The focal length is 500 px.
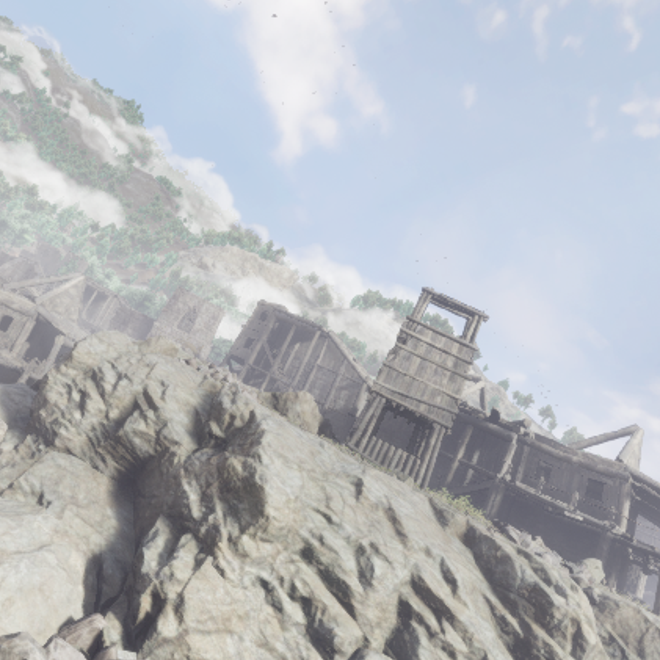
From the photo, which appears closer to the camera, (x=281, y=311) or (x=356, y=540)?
(x=356, y=540)

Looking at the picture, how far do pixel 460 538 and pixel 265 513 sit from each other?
23.7ft

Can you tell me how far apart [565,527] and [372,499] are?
1592cm

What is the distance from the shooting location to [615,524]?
76.2 ft

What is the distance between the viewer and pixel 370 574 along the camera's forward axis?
508 inches

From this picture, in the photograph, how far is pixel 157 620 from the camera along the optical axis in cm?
1085

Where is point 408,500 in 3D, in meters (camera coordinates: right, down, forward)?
(2.29, 4.98, 15.59)

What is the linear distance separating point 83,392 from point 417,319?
14410 mm

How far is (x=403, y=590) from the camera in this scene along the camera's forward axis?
44.1ft

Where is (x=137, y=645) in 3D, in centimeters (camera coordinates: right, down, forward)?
(-391, 629, 1074)

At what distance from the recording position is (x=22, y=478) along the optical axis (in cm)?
1390

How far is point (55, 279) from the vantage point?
32.6 m

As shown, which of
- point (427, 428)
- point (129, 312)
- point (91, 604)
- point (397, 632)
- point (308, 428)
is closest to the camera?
point (91, 604)

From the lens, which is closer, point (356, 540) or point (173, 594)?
point (173, 594)

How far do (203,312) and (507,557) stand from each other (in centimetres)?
4584

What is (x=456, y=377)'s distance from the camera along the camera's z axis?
74.9ft

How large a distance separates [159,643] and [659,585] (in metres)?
20.0

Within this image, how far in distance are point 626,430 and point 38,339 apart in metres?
35.5

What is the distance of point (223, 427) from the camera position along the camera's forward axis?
15.1m

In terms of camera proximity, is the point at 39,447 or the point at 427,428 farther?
the point at 427,428

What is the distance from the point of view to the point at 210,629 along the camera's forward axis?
11.1 m

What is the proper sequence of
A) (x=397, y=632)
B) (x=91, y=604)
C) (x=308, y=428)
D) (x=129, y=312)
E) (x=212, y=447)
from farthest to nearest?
(x=129, y=312), (x=308, y=428), (x=212, y=447), (x=397, y=632), (x=91, y=604)

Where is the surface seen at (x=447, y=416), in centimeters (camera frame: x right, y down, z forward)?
(502, 362, 2231)
